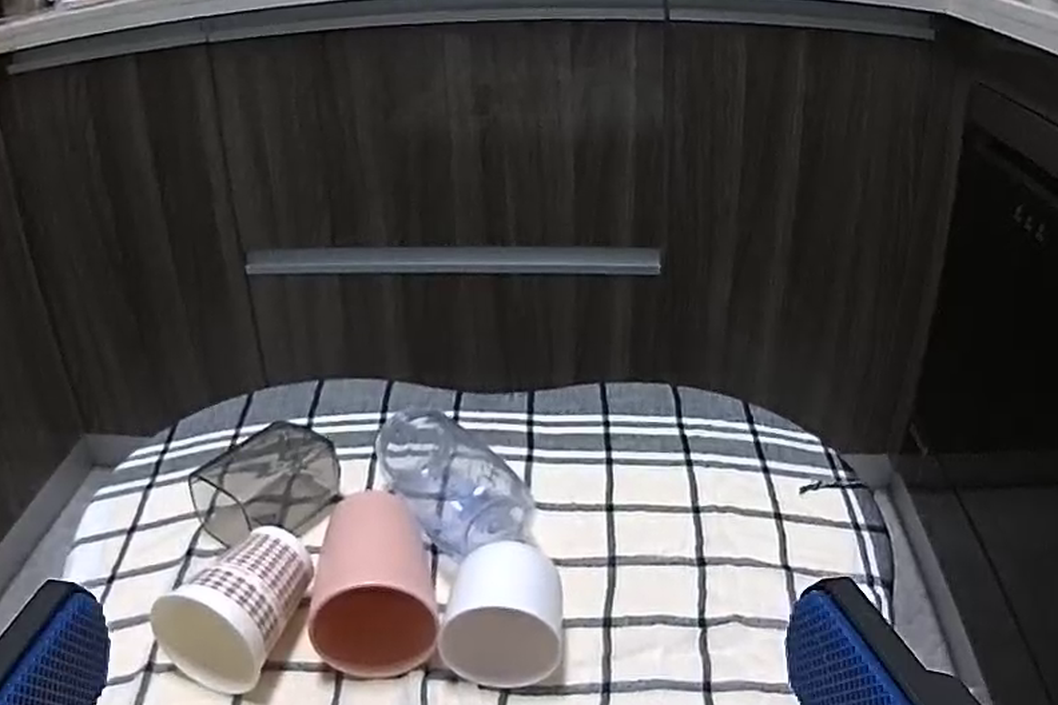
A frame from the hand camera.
Judging by the image, how wide do you think the pink cup @ [370, 600] is? Report lengths in cm. Reply in plain English.
Answer:
Looks like 6.7 centimeters.
Find the distance between the white cup @ [504, 600] and the camera. Report lengths in cm. Reply in plain English.
Answer:
The depth is 41.9 centimeters.
How broad is the white cup @ [504, 600]? Report lengths in cm. Reply in plain English.
Answer:
My estimate is 6.2 centimeters.
Taking depth into account, what's the distance between the white cup @ [504, 600] and the pink cup @ [370, 600]? Report lengths in cm. Reply in plain English.
Answer:
It comes to 8.5 centimeters.
